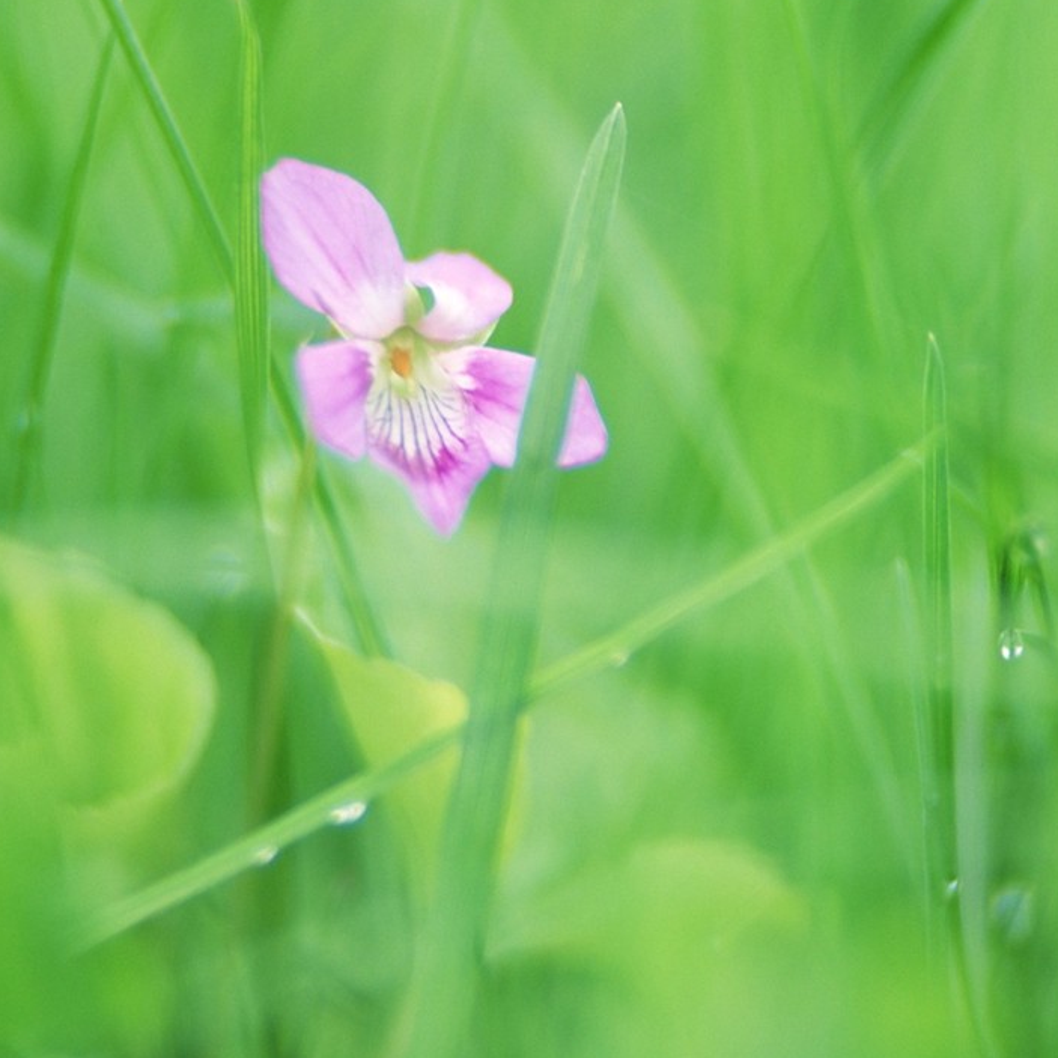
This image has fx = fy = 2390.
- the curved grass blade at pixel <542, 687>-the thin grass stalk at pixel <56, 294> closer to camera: curved grass blade
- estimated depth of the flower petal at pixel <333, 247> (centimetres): 12.9
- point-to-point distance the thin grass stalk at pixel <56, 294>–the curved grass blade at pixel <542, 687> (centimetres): 4.4
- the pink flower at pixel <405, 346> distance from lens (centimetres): 13.9
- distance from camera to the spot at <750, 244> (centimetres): 17.4
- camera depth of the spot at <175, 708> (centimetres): 12.8
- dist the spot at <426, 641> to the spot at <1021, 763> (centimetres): 3.7
